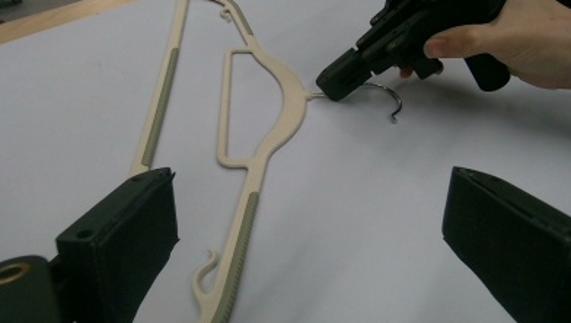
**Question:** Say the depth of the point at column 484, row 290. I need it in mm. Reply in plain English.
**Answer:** The z-distance from the camera to the point at column 484, row 290 is 172 mm.

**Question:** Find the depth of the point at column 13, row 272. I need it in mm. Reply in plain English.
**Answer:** From the viewpoint of this photo, the point at column 13, row 272 is 58 mm away.

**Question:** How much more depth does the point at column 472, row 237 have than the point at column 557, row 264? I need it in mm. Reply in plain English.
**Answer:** How much farther the point at column 472, row 237 is than the point at column 557, row 264 from the camera: 23 mm.

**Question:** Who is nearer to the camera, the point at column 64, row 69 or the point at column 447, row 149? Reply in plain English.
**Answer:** The point at column 64, row 69 and the point at column 447, row 149 differ in depth, and the closer of them is the point at column 447, row 149.

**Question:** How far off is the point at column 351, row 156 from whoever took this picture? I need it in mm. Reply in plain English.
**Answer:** In camera coordinates, the point at column 351, row 156 has a depth of 232 mm.

